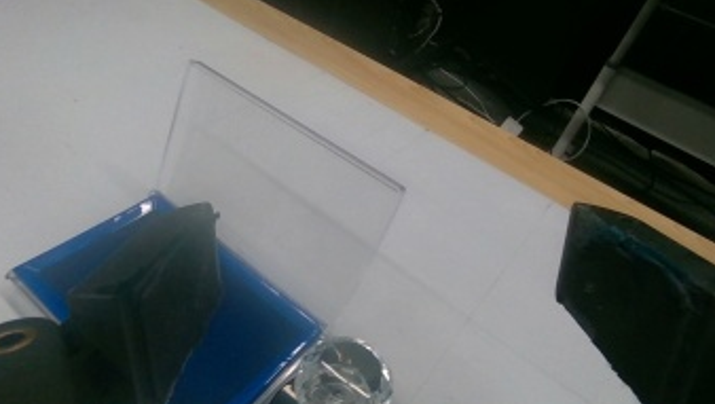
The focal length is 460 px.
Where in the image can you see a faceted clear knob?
[339, 383]

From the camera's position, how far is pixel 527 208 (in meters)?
0.356

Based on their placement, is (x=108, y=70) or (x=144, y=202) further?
(x=108, y=70)

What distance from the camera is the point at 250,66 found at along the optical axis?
0.432 metres

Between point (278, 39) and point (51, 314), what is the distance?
39.1 cm

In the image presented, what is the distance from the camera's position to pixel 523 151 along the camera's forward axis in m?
0.451

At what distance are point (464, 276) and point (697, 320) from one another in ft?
0.752

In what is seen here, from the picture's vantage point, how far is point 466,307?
0.274 m

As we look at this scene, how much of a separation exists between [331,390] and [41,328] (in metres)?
0.112

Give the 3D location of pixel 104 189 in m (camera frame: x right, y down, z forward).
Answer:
(-0.160, -0.008, 0.289)

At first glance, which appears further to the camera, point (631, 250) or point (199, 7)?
point (199, 7)

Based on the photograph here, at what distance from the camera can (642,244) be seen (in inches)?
3.09

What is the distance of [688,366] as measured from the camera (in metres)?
0.067

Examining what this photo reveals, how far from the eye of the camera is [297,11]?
4.773 feet

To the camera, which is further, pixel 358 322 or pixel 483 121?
pixel 483 121

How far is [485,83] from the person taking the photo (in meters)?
1.926

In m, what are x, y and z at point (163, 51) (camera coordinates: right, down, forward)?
(-0.178, -0.138, 0.424)
